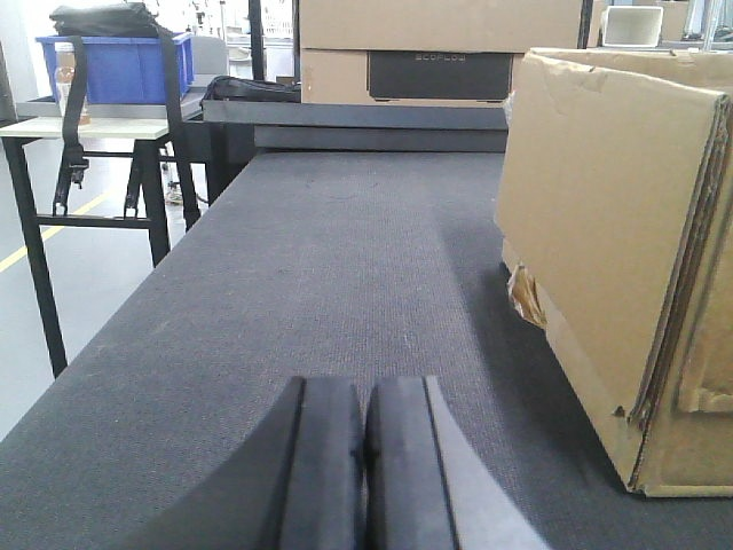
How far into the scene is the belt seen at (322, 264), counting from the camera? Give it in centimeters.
around 55.8 centimeters
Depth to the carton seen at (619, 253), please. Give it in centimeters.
around 29.4 centimeters
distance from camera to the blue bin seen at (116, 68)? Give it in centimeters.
around 133.0 centimeters
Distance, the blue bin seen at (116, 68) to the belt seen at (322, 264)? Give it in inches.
around 40.6 inches
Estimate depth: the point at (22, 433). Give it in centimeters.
around 33.1 centimeters
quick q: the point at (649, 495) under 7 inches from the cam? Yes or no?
no
